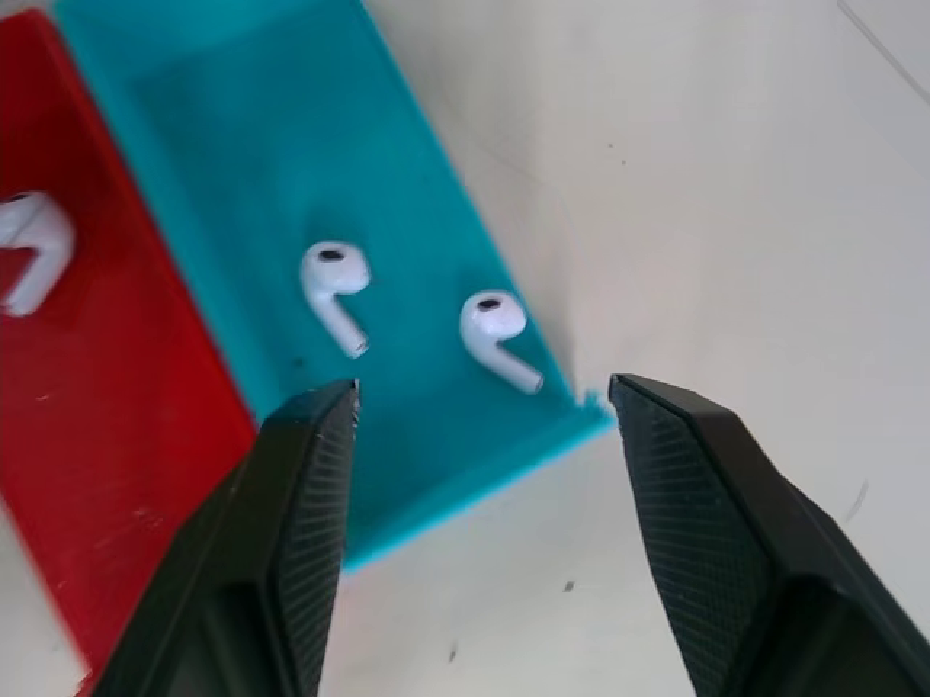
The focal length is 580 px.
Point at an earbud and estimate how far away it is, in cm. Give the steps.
Location: (491, 318)
Endpoints: (484, 292), (508, 381)
Apparent span = sqrt((508 - 484)^2 + (381 - 292)^2) = 92 px
Actual span ≈ 2.6 cm
Depth = focal length * actual span / apparent span = 580 * 2.6 / 92 = 16.4 cm
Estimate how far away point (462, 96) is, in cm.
19.1
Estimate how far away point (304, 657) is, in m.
0.066
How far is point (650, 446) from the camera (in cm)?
8.7
